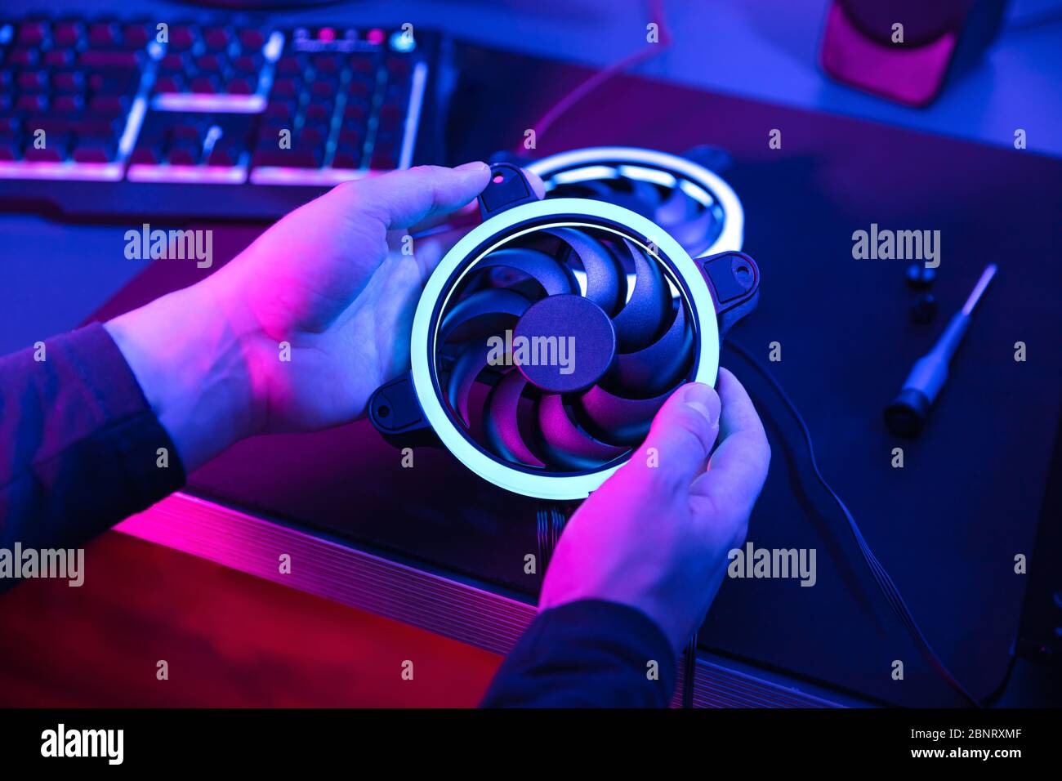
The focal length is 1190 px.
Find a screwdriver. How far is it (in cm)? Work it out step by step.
Location: (931, 368)
Edge pixels: (895, 434), (993, 264)
Size in the image = √((993 - 895)² + (434 - 264)²) = 196 px
Real size ≈ 8.9 cm
Depth = focal length × real size / size in the image = 1190 × 8.9 / 196 = 54.0 cm
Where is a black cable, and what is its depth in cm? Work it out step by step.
Location: (863, 545)
Edge pixels: (733, 341), (975, 705)
Size in the image = √((975 - 733)² + (705 - 341)²) = 437 px
Real size ≈ 18.0 cm
Depth = focal length × real size / size in the image = 1190 × 18.0 / 437 = 49.0 cm
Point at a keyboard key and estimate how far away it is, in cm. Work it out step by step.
Location: (287, 158)
Edge pixels: (254, 156), (319, 158)
Size in the image = √((319 - 254)² + (158 - 156)²) = 65 px
Real size ≈ 3.5 cm
Depth = focal length × real size / size in the image = 1190 × 3.5 / 65 = 64.1 cm
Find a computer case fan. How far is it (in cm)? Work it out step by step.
Location: (569, 325)
Edge pixels: (394, 440), (732, 191)
Size in the image = √((732 - 394)² + (440 - 191)²) = 420 px
Real size ≈ 18.4 cm
Depth = focal length × real size / size in the image = 1190 × 18.4 / 420 = 52.1 cm
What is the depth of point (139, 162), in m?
0.645
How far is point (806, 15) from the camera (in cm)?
75.5
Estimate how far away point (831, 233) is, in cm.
61.2
